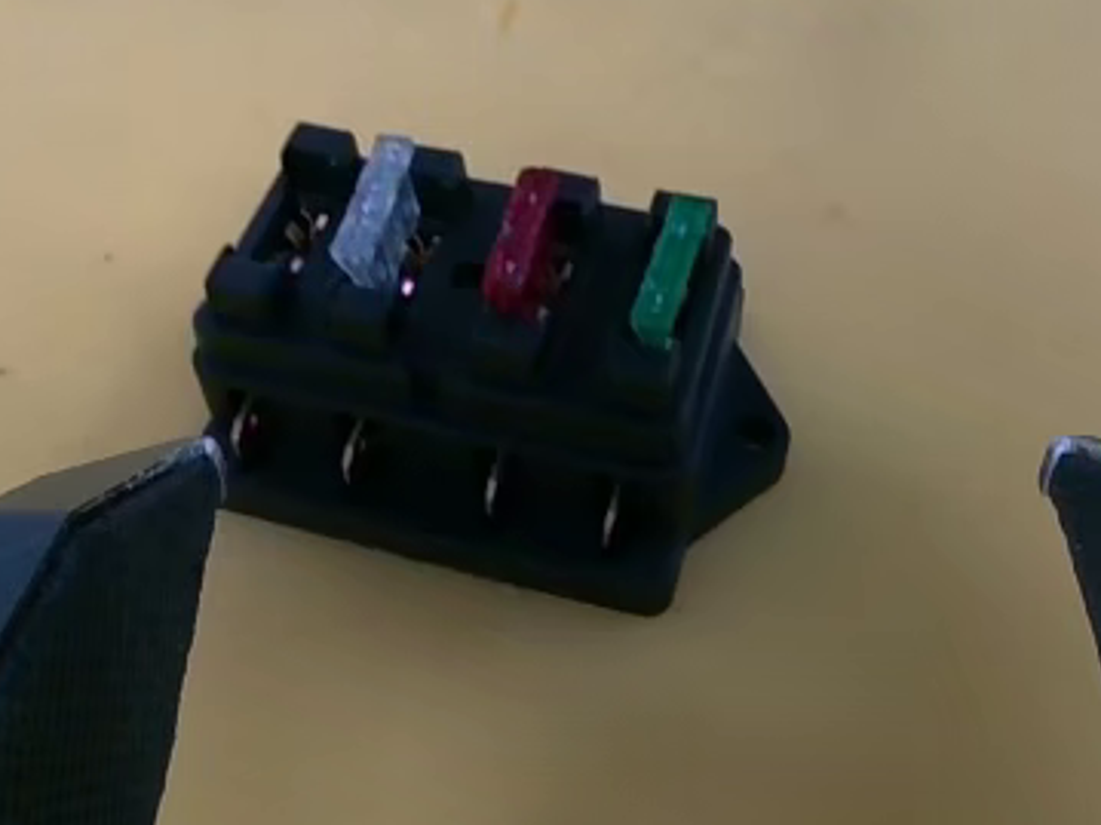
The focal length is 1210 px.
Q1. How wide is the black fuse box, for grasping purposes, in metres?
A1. 0.047 m

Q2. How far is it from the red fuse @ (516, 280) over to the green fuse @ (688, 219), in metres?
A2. 0.021 m

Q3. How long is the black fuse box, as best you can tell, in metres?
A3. 0.074 m

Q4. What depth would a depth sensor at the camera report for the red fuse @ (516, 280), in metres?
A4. 0.131 m

